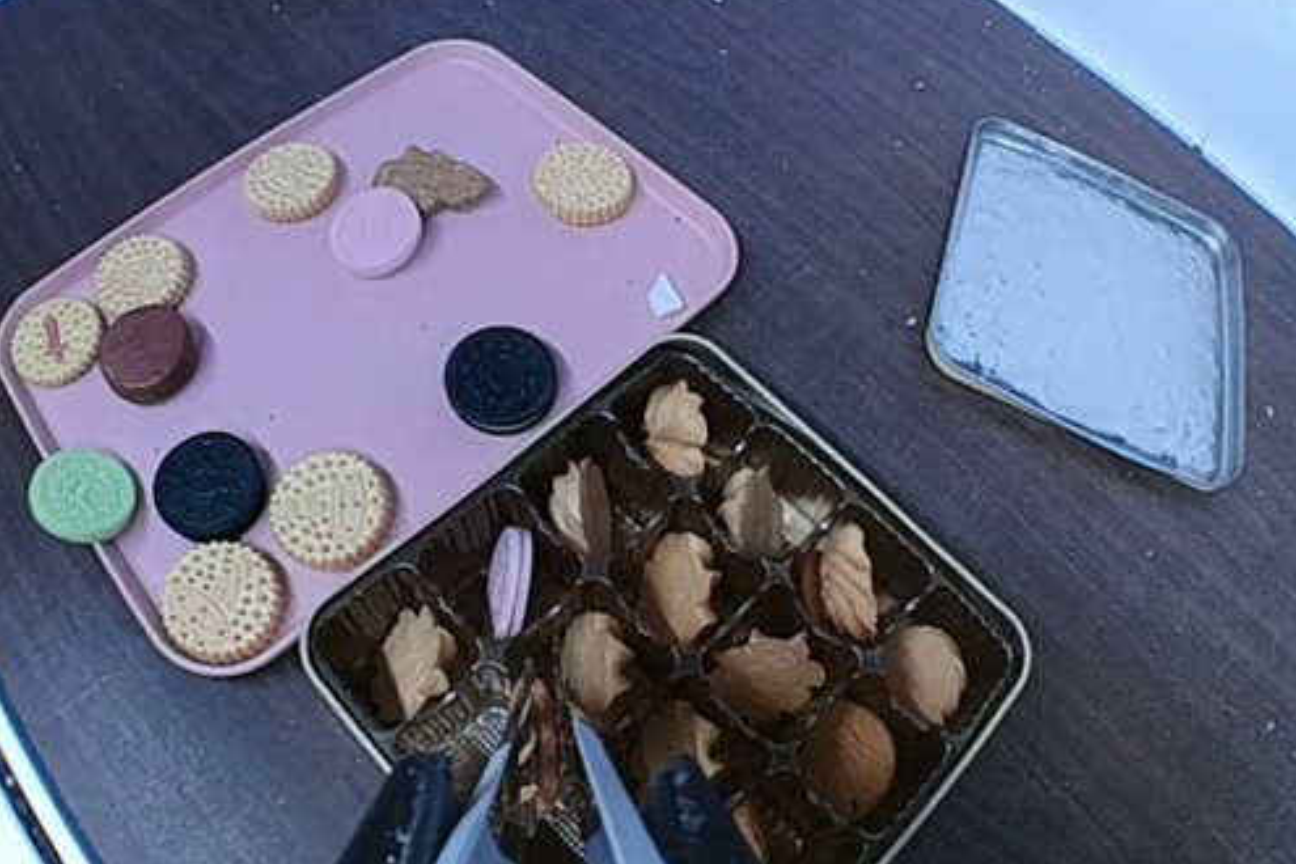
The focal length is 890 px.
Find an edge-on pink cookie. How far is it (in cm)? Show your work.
Position in the image: (378, 223)
Edge pixels: (342, 264), (409, 197)
Size in the image = √((409 − 342)² + (264 − 197)²) = 95 px
Real size ≈ 4.4 cm
Depth = focal length × real size / size in the image = 890 × 4.4 / 95 = 41.2 cm
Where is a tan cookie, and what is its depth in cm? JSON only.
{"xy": [226, 595], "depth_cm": 30.7}
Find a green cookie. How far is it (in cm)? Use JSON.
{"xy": [82, 493], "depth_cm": 32.1}
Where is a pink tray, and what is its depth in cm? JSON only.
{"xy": [320, 360], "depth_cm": 37.6}
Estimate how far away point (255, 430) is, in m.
0.356
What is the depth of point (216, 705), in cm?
29.4
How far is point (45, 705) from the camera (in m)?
0.288
